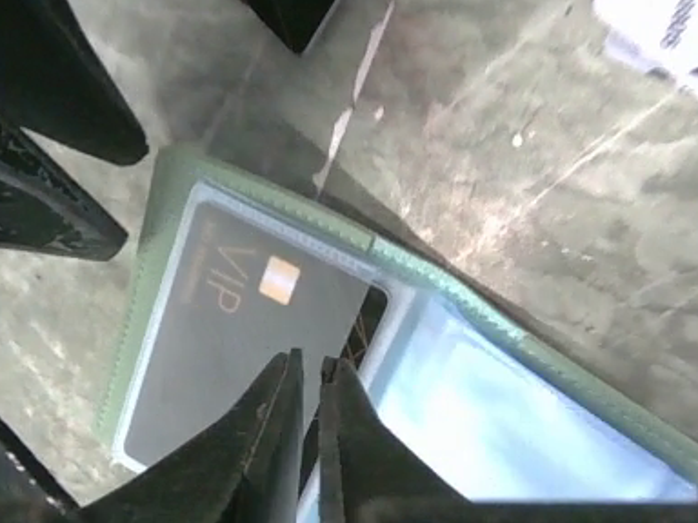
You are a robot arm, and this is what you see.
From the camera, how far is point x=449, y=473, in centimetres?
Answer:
18.9 centimetres
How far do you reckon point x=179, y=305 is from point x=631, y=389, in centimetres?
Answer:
12.6 centimetres
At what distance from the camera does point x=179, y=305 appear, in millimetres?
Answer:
230 millimetres
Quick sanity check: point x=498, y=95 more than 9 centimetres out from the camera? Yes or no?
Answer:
yes
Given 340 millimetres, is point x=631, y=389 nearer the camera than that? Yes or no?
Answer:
yes
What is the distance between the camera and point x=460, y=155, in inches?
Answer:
7.2 inches
